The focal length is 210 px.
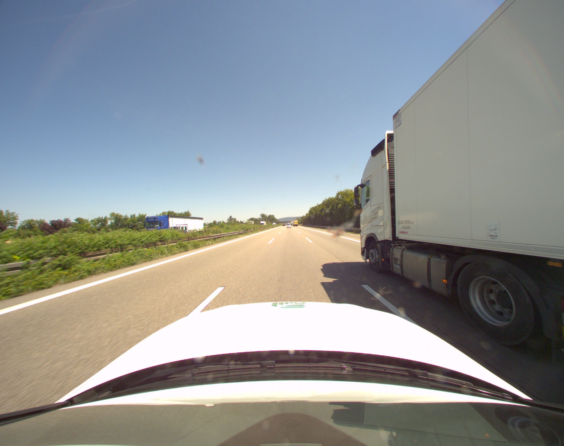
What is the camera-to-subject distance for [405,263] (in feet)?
15.7

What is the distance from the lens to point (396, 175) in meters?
5.01

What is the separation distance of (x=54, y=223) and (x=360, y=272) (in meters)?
93.0

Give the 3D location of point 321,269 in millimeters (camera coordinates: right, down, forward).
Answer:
(1212, 1564, 7093)

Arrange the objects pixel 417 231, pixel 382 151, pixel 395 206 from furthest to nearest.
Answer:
1. pixel 382 151
2. pixel 395 206
3. pixel 417 231

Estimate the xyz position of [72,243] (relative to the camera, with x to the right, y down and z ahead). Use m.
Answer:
(-7.07, 0.70, 6.99)

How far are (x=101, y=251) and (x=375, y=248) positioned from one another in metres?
9.31

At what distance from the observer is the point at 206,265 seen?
26.3 feet

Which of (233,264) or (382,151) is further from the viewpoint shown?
(233,264)

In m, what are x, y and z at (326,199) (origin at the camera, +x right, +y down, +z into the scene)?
(12.65, -6.97, 66.66)

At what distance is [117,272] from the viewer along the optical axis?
704 cm

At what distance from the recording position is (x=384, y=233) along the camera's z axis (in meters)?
5.61

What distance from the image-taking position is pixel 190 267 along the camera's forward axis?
25.2 ft

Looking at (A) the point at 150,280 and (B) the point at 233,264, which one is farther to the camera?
(B) the point at 233,264

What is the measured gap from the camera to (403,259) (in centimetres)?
476

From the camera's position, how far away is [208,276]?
622cm

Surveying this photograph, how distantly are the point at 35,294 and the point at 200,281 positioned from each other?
3.57 meters

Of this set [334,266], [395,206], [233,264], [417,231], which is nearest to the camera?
[417,231]

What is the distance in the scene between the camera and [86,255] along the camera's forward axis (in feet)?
23.1

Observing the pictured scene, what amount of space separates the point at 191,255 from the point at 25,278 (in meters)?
5.92

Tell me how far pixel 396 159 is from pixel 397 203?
1.05 m

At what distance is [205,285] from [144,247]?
6.43 meters
